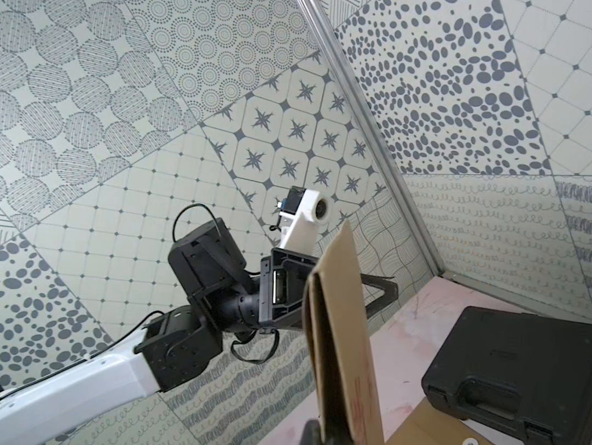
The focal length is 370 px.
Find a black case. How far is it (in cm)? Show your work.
Pixel: (519, 371)
Edges: (498, 430), (547, 317)
Span in pixels = sqrt((547 - 498)^2 + (430 - 317)^2) = 123 px
True span ≈ 18.4 cm
Depth = focal length * true span / span in pixels = 370 * 18.4 / 123 = 55.3 cm
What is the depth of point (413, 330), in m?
0.834
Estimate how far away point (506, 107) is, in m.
0.544
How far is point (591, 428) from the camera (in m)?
0.481
